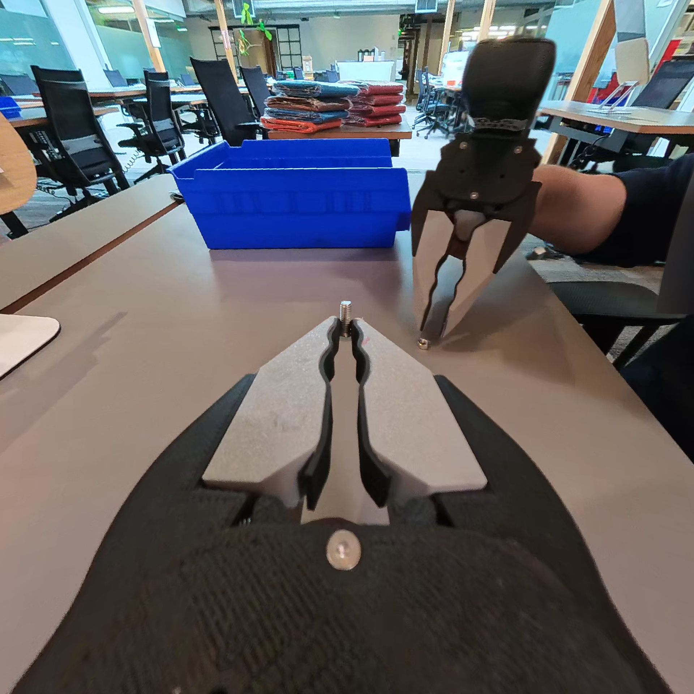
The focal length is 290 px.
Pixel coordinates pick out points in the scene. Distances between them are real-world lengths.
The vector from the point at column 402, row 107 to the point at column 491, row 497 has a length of 209.9 cm.
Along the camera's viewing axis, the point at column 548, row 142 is 352.9 cm out.
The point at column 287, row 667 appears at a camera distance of 3.8 cm.
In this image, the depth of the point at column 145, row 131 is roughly 324.0 cm.
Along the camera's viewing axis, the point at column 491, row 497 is 6.2 cm out.
